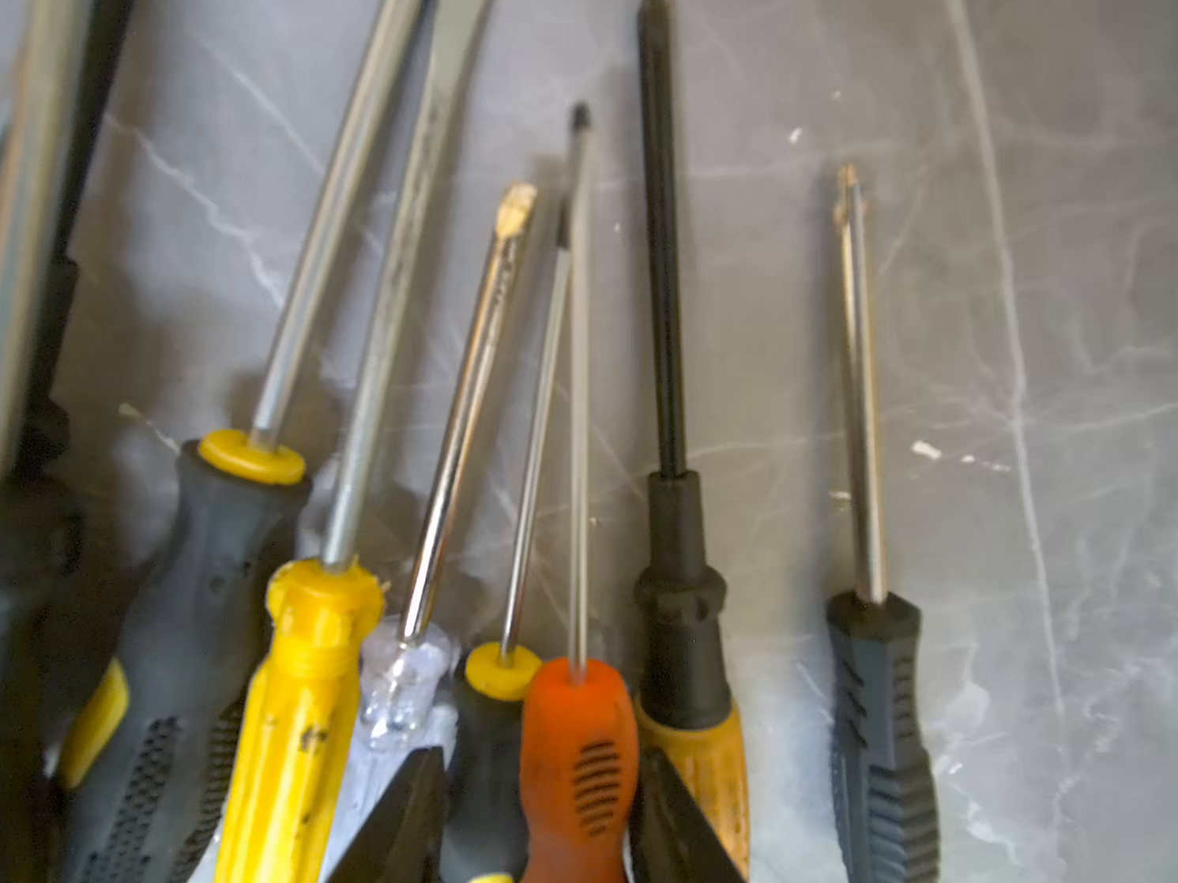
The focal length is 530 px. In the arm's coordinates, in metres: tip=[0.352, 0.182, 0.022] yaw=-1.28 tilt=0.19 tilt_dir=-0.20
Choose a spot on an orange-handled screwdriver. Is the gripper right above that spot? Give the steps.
Orange-handled screwdriver: at (581, 778)
Spot straight below the gripper: (523, 776)
Error right in the image ~ 0.007 m
Error up in the image ~ 0.013 m
Image right, in the arm's axes = (cos(yaw), sin(yaw)) = (cos(-1.28), sin(-1.28)) = (0.287, -0.958)
Image up, in the arm's axes = (-sin(yaw), cos(yaw)) = (0.958, 0.287)
Move = error right * image right + error up * image up = 0.007 * (0.287, -0.958) + 0.013 * (0.958, 0.287) = (0.014, -0.003) m
New position = tip + move = (0.352, 0.182) + (0.014, -0.003) = (0.366, 0.179) m
Distance to move = sqrt(0.014**2 + (-0.003)**2) = 0.014 m
Lined up (within 0.02 m)? 0.014 < 0.02, so yes
